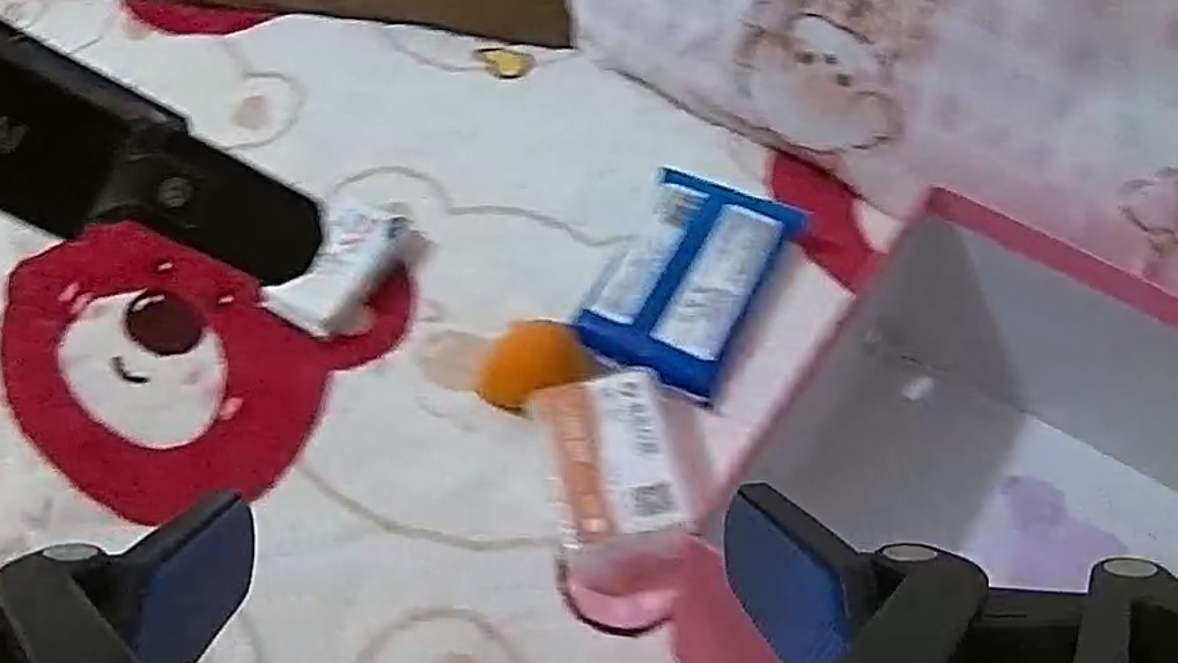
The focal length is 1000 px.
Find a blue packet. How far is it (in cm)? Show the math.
Location: (667, 309)
Endpoints: (628, 245), (751, 310)
Span in pixels = sqrt((751 - 628)^2 + (310 - 245)^2) = 139 px
Actual span: about 7.0 cm
Depth = focal length * actual span / span in pixels = 1000 * 7.0 / 139 = 50.4 cm
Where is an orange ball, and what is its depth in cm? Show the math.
Location: (540, 352)
Endpoints: (476, 387), (577, 338)
Span in pixels = sqrt((577 - 476)^2 + (387 - 338)^2) = 112 px
Actual span: about 5.3 cm
Depth = focal length * actual span / span in pixels = 1000 * 5.3 / 112 = 47.3 cm
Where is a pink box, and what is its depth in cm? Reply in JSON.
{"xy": [1020, 406], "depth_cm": 42.9}
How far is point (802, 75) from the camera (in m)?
0.52
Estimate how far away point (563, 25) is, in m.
0.63
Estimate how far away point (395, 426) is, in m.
0.47
